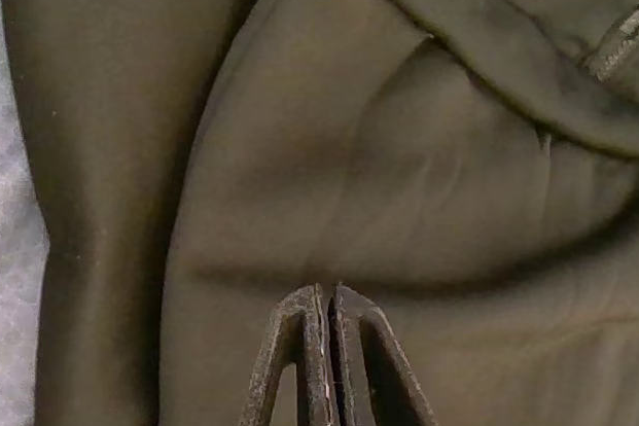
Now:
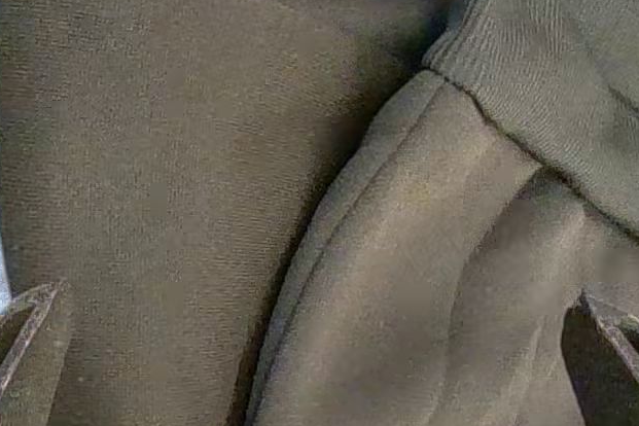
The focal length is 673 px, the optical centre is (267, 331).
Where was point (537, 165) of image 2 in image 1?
[423, 33]
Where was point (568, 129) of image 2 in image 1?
[441, 0]
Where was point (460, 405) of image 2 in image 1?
[361, 209]
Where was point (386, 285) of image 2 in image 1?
[295, 104]
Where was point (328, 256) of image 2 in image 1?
[243, 66]
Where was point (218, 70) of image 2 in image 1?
out of view
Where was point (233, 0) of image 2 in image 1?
out of view
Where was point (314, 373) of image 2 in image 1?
[234, 154]
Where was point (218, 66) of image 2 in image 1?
out of view
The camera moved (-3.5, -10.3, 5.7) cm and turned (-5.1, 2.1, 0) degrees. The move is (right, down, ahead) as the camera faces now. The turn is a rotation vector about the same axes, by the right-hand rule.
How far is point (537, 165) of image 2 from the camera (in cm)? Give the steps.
In image 1: (423, 33)
Lens distortion: small
With the camera's turn undone = (423, 33) rotated by (5.1, -2.1, 0) degrees = (404, -39)
Disparity in y = -39 - 165 = -204 px
Pixels from centre = -39 - 331 = -370 px
Depth = (focal length · move down - pixels from centre · move ahead) / disparity = (673 · (-10.3) - (-370) · 5.7) / (-204) = (-6931.9 - (-2109)) / (-204) = -4822.9 / (-204) = 23.6 cm
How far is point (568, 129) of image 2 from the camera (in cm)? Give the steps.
In image 1: (441, 0)
Lens distortion: small
With the camera's turn undone = (441, 0) rotated by (5.1, -2.1, 0) degrees = (423, -75)
Disparity in y = -75 - 129 = -204 px
Pixels from centre = -75 - 331 = -406 px
Depth = (focal length · move down - pixels from centre · move ahead) / disparity = (673 · (-10.3) - (-406) · 5.7) / (-204) = (-6931.9 - (-2314.2)) / (-204) = -4617.7 / (-204) = 22.6 cm
